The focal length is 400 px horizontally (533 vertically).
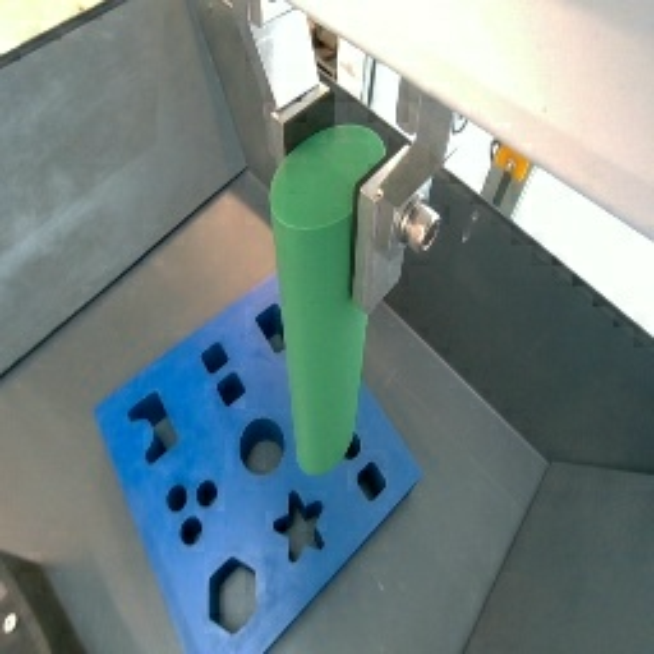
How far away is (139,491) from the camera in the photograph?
0.357 m

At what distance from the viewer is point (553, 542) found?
0.375 meters

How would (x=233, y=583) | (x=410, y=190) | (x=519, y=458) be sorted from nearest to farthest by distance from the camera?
(x=410, y=190)
(x=233, y=583)
(x=519, y=458)

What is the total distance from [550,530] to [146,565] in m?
0.391

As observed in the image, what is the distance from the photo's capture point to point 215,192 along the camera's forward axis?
571 millimetres

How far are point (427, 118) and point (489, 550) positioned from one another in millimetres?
388

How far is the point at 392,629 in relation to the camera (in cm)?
36.6

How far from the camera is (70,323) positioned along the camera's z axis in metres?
0.479

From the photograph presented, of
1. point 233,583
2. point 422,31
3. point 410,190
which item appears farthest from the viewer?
point 233,583

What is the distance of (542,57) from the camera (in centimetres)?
6.1

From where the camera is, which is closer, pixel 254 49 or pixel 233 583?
pixel 254 49

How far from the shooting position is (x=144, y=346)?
470 mm

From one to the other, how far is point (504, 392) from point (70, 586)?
46.3 cm

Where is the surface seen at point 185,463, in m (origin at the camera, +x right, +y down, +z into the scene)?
(-0.125, 0.096, 0.369)

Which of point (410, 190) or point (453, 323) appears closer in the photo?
point (410, 190)

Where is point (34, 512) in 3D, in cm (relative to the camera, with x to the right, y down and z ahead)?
(-28.4, 13.9, 39.3)

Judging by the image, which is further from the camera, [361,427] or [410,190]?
[361,427]

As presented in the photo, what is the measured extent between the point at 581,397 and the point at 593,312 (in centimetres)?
7.1

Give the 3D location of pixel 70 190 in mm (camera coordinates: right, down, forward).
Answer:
(-293, -120, 465)

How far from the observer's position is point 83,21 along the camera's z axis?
1.354 ft

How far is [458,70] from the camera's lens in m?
0.071

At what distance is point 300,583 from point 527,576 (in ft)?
0.702

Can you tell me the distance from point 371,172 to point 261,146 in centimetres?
46.3
